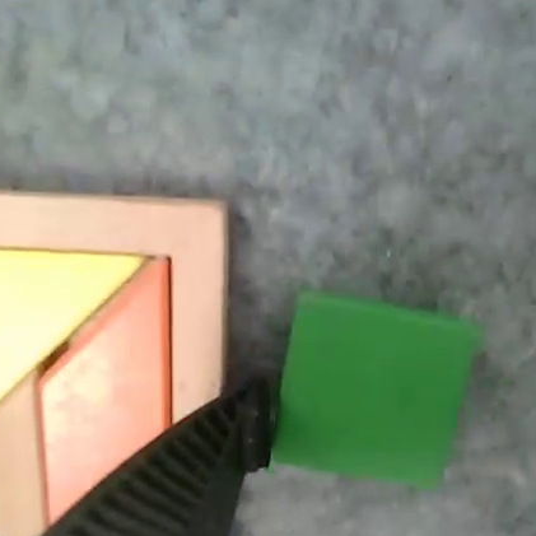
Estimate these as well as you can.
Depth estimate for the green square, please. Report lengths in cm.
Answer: The green square sits about 11.8 centimetres away.
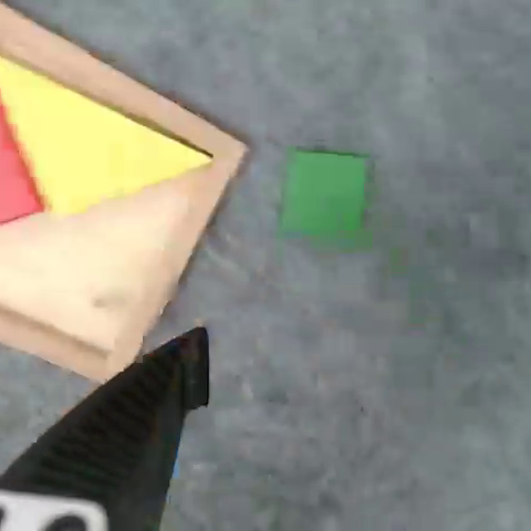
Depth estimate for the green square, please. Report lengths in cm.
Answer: The green square sits about 22.5 centimetres away.
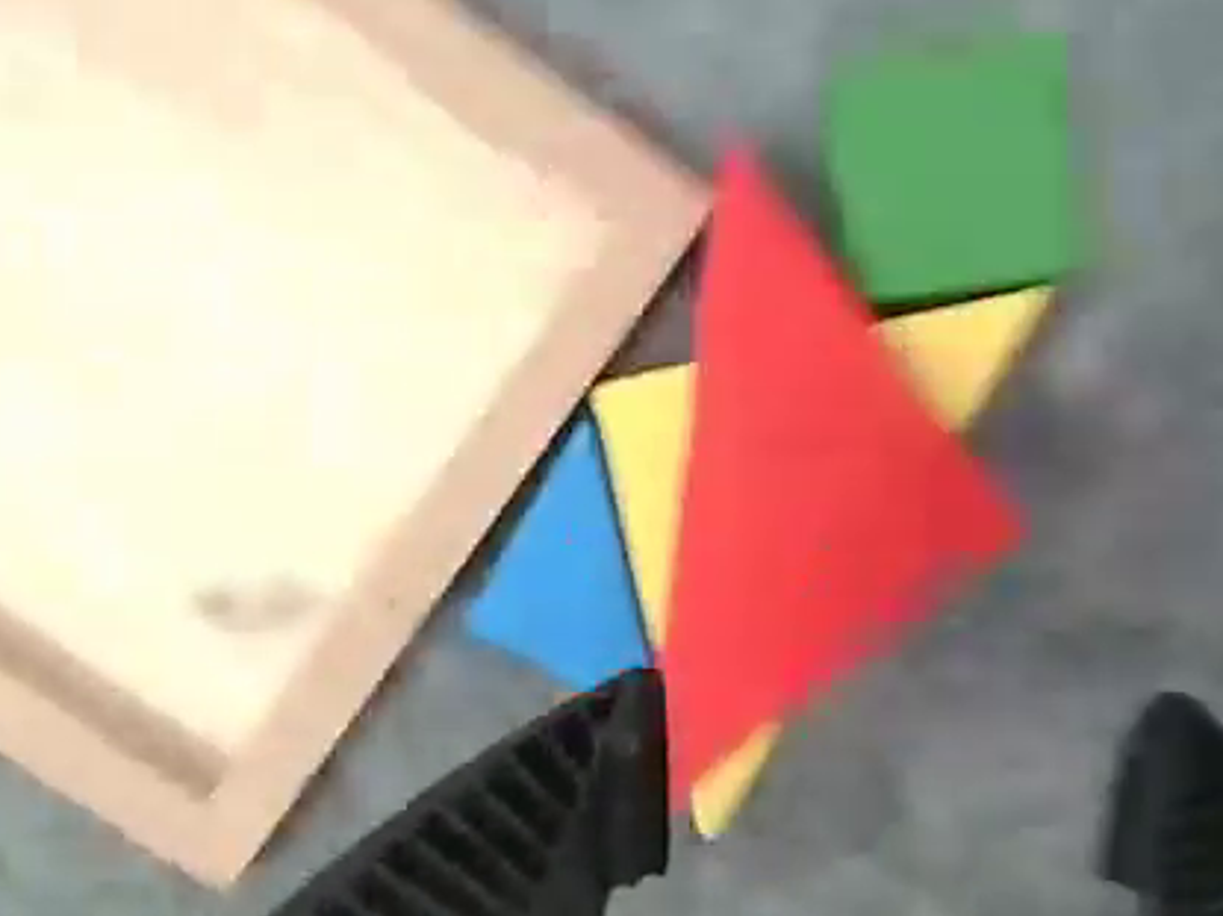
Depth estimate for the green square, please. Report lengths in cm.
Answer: The green square sits about 21.1 centimetres away.
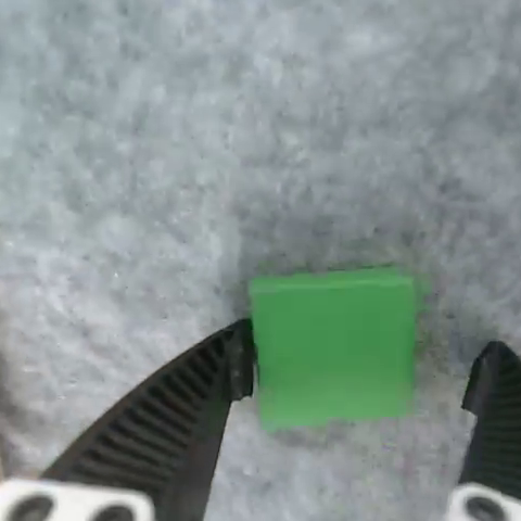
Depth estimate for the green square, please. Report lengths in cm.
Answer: The green square sits about 11.7 centimetres away.
